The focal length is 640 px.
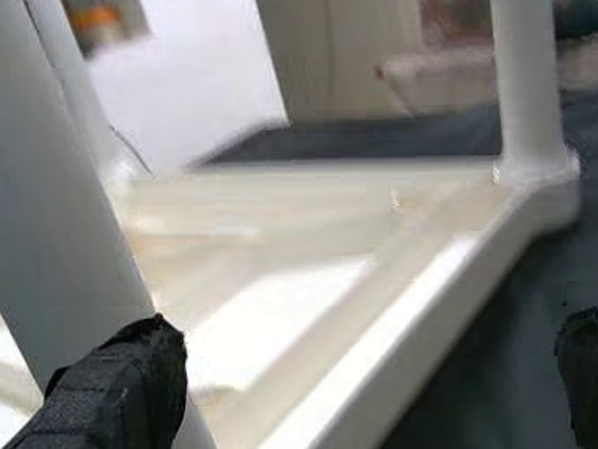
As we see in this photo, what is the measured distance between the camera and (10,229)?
15.7 centimetres

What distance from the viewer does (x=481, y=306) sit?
0.331m

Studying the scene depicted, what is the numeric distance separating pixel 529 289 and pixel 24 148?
0.271 metres

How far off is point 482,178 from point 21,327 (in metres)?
0.324

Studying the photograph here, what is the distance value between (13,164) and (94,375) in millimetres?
90

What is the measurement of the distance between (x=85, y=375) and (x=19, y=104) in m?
0.095

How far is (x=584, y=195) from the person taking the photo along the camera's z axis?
442 millimetres

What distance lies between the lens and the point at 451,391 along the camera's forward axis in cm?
27.1

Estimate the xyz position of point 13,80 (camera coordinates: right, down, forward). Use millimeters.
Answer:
(-67, -34, 154)

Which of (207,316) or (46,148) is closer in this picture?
(46,148)

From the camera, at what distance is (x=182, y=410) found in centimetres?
10.2

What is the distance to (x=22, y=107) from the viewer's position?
0.509 feet

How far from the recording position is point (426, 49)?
105.6cm

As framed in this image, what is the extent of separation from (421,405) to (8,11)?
0.209 m

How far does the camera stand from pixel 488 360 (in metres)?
0.286

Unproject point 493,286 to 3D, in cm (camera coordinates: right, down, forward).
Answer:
(10.8, 3.4, 34.6)

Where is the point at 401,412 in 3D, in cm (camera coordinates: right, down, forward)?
(4.4, 8.1, 26.6)

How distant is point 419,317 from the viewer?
11.46 inches

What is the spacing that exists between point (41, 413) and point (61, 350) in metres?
0.090
